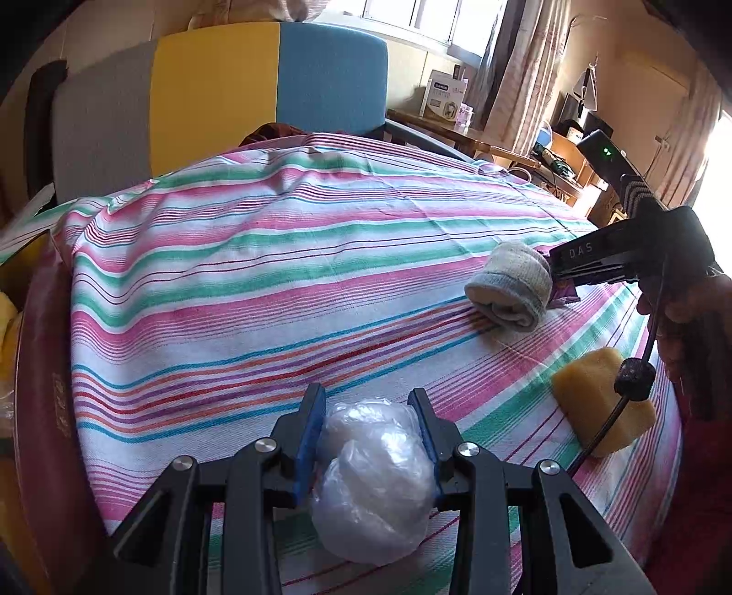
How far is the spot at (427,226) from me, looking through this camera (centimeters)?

Maybe 26.0 centimeters.

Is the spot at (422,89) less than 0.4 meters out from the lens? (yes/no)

No.

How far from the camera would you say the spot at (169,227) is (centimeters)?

Around 18.6 centimeters.

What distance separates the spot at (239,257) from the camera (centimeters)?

I'd say 17.7 centimeters.

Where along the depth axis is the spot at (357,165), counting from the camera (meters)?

I'd estimate 0.317 meters.

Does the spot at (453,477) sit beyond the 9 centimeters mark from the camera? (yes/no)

No.

